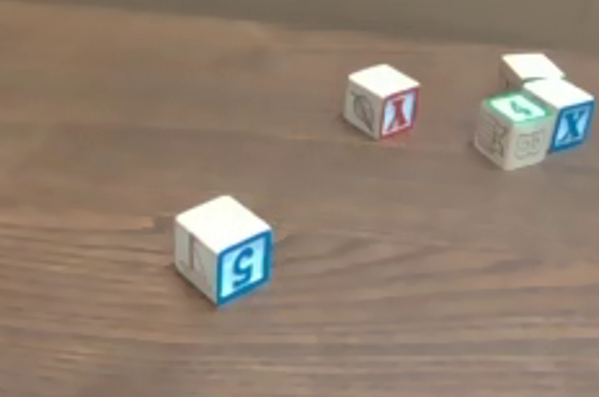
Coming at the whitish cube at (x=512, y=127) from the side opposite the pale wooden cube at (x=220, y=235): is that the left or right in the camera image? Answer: right
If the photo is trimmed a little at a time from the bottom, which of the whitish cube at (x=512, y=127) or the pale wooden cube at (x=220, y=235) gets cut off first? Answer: the pale wooden cube
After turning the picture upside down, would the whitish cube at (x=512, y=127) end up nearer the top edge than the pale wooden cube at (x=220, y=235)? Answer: no
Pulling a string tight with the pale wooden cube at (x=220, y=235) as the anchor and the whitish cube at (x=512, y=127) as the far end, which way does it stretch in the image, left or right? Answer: right
